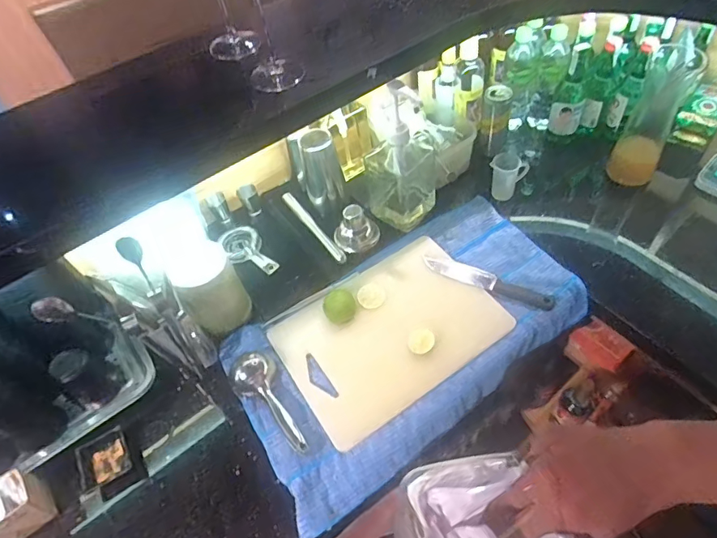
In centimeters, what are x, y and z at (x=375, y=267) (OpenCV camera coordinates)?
(3.3, -0.2, 85.8)

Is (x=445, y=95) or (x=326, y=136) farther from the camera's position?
(x=445, y=95)

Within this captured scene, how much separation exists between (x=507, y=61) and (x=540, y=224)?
1.483 feet

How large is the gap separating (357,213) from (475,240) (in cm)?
23.5

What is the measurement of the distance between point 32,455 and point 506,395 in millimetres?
1105

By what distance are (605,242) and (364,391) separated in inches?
30.80

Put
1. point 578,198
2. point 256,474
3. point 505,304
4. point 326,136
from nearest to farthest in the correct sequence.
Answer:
point 256,474
point 505,304
point 326,136
point 578,198

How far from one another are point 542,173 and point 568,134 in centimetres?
13.8

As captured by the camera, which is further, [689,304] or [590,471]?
[689,304]

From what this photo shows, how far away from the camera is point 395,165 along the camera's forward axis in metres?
0.83

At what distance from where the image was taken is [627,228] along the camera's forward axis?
1261 mm

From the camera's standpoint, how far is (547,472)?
30.5cm

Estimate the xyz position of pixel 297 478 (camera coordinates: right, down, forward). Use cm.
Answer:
(-8.3, 28.9, 64.5)

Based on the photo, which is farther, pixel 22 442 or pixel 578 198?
pixel 578 198

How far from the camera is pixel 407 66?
740 mm

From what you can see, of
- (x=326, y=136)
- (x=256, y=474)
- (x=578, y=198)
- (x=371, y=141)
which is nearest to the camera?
(x=256, y=474)

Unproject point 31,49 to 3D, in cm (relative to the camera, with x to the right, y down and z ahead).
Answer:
(-131.1, -88.6, 196.7)

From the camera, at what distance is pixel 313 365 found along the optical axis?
2.491 feet

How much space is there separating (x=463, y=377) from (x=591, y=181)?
27.47 inches

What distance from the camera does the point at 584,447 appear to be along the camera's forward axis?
31.3 cm

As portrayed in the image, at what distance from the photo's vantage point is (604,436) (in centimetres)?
31.5

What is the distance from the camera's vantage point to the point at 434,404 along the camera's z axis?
27.57 inches

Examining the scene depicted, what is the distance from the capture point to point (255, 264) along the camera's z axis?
2.930 feet
